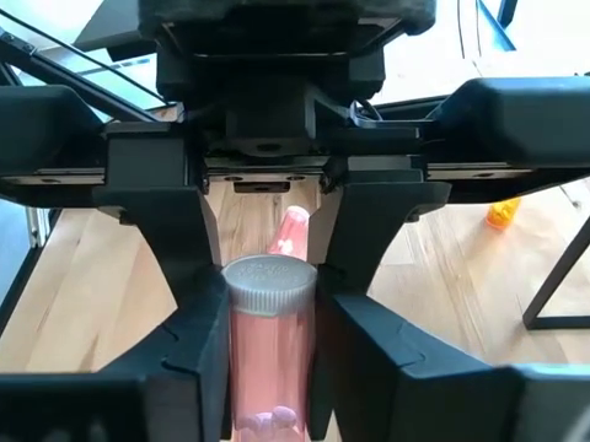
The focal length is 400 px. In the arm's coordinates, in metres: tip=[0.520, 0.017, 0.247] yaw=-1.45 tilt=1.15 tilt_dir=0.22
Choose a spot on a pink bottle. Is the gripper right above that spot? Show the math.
Pink bottle: pixel (271, 280)
Going straight down, the gripper lands at: (275, 289)
Gap right in the picture ≈ 0.000 m
Gap up in the picture ≈ -0.002 m
Picture right, in the arm's axes = (cos(yaw), sin(yaw)) = (cos(-1.45), sin(-1.45)) = (0.121, -0.993)
Picture up, in the arm's axes = (-sin(yaw), cos(yaw)) = (0.993, 0.121)
Move = gap right × picture right + gap up × picture up = 0.000 × (0.121, -0.993) + (-0.002) × (0.993, 0.121) = (-0.002, 0.000) m
Target = tip + move = (0.520, 0.017) + (-0.002, 0.000) = (0.518, 0.017) m
Distance to move = √((-0.002)² + 0.000²) = 0.002 m
Lined up (within 0.02 m)? 0.002 < 0.02, so yes
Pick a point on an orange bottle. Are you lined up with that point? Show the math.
Orange bottle: pixel (497, 216)
Going straight down, the gripper lands at: (275, 289)
Gap right in the picture ≈ 0.200 m
Gap up in the picture ≈ 0.214 m
Picture right, in the arm's axes = (cos(yaw), sin(yaw)) = (cos(-1.45), sin(-1.45)) = (0.121, -0.993)
Picture up, in the arm's axes = (-sin(yaw), cos(yaw)) = (0.993, 0.121)
Move = gap right × picture right + gap up × picture up = 0.200 × (0.121, -0.993) + 0.214 × (0.993, 0.121) = (0.237, -0.173) m
Target = tip + move = (0.520, 0.017) + (0.237, -0.173) = (0.757, -0.156) m
Distance to move = √(0.237² + (-0.173)²) = 0.293 m
Lined up (within 0.02 m)? 0.293 ≥ 0.02, so no
